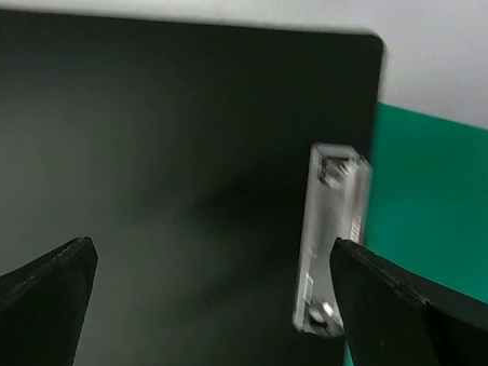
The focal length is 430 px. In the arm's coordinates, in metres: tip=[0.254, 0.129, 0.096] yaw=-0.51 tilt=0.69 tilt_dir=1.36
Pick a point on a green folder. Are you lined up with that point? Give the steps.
Green folder: pixel (464, 198)
Where the gripper would land if lowered vertically: (250, 195)
Gap right in the image ~ 0.108 m
Gap up in the image ~ 0.002 m
Image right, in the arm's axes = (cos(yaw), sin(yaw)) = (cos(-0.51), sin(-0.51)) = (0.873, -0.488)
Image up, in the arm's axes = (-sin(yaw), cos(yaw)) = (0.488, 0.873)
Move = gap right * image right + gap up * image up = 0.108 * (0.873, -0.488) + 0.002 * (0.488, 0.873) = (0.095, -0.051) m
Goal = tip + move = (0.254, 0.129) + (0.095, -0.051) = (0.349, 0.078) m
Length of the move = sqrt(0.095**2 + (-0.051)**2) = 0.108 m
Lined up (within 0.02 m)? 0.108 >= 0.02, so no
